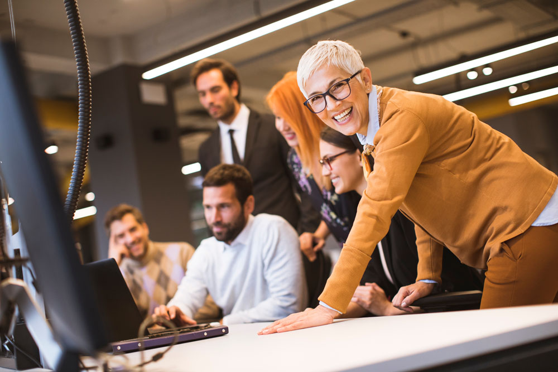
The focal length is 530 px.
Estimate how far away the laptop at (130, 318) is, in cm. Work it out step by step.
Endpoints: (105, 328), (228, 328)
True span: about 32.7 cm
Span in pixels = 228 - 105 = 123 px
Distance from the camera = focal length * true span / span in pixels = 530 * 32.7 / 123 = 140.9 cm
